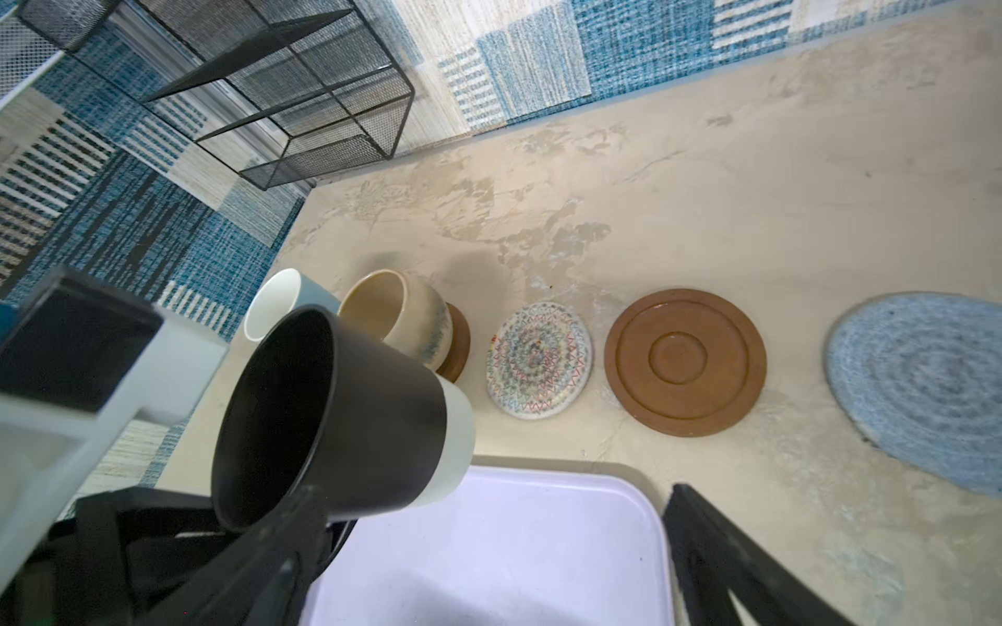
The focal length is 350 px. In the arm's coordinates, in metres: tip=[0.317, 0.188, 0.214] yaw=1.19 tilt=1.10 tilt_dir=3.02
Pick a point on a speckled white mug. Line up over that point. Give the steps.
Speckled white mug: pixel (377, 311)
Where the gripper would land: (624, 541)
Gap right in the picture ~ -0.201 m
Gap up in the picture ~ 0.189 m
Picture right, in the arm's axes = (cos(yaw), sin(yaw)) = (cos(1.19), sin(1.19)) = (0.372, 0.928)
Picture up, in the arm's axes = (-sin(yaw), cos(yaw)) = (-0.928, 0.372)
Move = gap right * picture right + gap up * picture up = -0.201 * (0.372, 0.928) + 0.189 * (-0.928, 0.372) = (-0.250, -0.116) m
Target = tip + move = (0.317, 0.188) + (-0.250, -0.116) = (0.067, 0.072) m
Length of the move = sqrt((-0.250)**2 + (-0.116)**2) = 0.276 m
Lined up before moving (within 0.02 m)? 0.276 >= 0.02, so no
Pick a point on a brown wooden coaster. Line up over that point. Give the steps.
Brown wooden coaster: pixel (683, 344)
Where the gripper would land: (624, 541)
Gap right in the picture ~ 0.069 m
Gap up in the picture ~ 0.123 m
Picture right, in the arm's axes = (cos(yaw), sin(yaw)) = (cos(1.19), sin(1.19)) = (0.372, 0.928)
Picture up, in the arm's axes = (-sin(yaw), cos(yaw)) = (-0.928, 0.372)
Move = gap right * picture right + gap up * picture up = 0.069 * (0.372, 0.928) + 0.123 * (-0.928, 0.372) = (-0.088, 0.110) m
Target = tip + move = (0.317, 0.188) + (-0.088, 0.110) = (0.229, 0.298) m
Length of the move = sqrt((-0.088)**2 + 0.110**2) = 0.141 m
Lined up before moving (within 0.02 m)? 0.141 >= 0.02, so no
